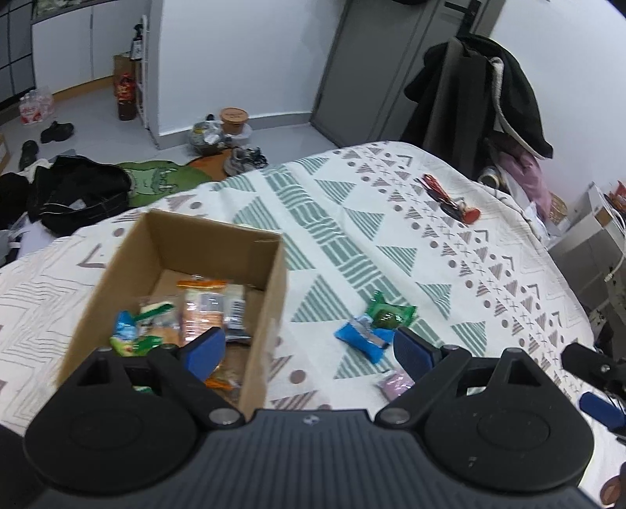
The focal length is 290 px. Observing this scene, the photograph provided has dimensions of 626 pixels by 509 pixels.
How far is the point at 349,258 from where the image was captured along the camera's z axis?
16.14 inches

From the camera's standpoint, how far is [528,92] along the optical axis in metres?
0.528

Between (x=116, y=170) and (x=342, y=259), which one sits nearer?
(x=342, y=259)

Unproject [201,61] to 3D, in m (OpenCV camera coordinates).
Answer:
(-0.469, -0.861, 0.977)

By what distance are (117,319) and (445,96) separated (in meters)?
0.848

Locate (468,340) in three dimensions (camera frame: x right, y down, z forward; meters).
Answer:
(0.225, 0.112, 0.358)

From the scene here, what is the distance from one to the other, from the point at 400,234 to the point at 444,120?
1.485ft

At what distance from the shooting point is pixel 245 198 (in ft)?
1.431

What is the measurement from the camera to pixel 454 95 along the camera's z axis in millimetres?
622

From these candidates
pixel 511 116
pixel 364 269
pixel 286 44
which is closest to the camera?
pixel 364 269

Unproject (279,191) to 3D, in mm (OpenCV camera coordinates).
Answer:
(-50, -113, 466)

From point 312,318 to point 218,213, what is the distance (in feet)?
0.671

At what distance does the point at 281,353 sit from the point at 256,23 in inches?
53.10

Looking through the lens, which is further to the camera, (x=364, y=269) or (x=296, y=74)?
(x=296, y=74)

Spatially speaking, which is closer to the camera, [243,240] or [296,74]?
[243,240]

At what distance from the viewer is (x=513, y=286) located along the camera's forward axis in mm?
457

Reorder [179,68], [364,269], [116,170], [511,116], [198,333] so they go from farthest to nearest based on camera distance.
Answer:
[179,68] → [116,170] → [511,116] → [364,269] → [198,333]

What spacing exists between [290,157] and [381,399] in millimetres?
1288

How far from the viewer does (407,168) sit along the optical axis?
0.612m

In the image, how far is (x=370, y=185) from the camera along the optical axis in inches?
20.84

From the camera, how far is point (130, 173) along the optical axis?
103.8 cm

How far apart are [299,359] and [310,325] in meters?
0.047

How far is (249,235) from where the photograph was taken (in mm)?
268
